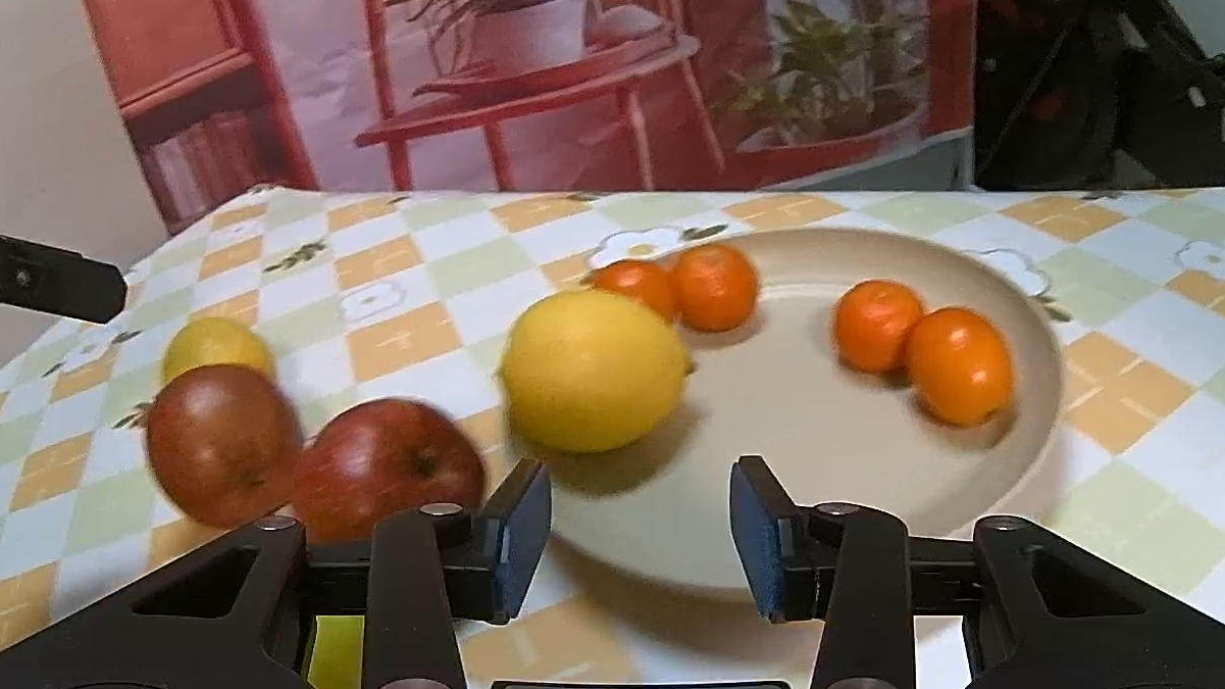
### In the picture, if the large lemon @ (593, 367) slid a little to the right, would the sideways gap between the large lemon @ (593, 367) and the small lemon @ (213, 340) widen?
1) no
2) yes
2

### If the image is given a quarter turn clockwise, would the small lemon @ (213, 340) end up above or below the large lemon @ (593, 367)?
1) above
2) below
1

